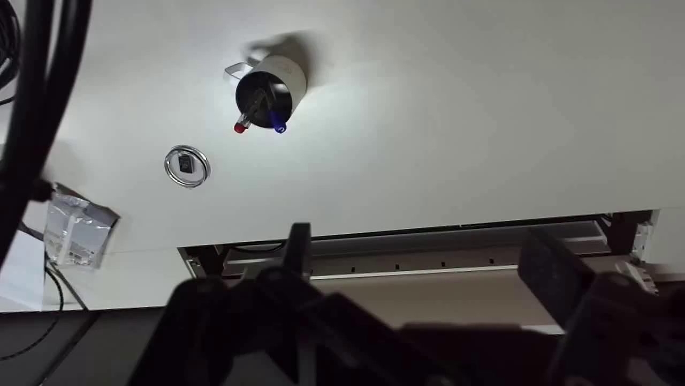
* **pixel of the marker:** x=278, y=122
